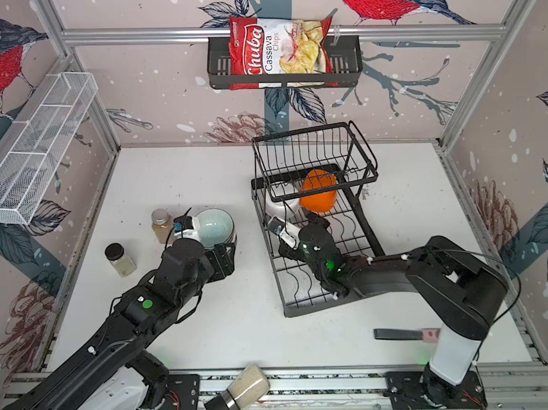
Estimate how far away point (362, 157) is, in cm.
88.7
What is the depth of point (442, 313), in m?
0.498
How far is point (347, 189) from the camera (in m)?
1.031
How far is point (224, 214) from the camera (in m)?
0.902
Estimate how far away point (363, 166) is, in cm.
87.4
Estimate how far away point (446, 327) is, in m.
0.513
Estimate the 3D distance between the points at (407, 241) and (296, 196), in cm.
41.2
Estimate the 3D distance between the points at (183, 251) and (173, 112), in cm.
69.4
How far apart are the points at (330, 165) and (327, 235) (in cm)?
44.8
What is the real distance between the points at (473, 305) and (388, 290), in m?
0.150
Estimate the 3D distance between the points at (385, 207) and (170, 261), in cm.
73.6
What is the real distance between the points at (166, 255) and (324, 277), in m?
0.324
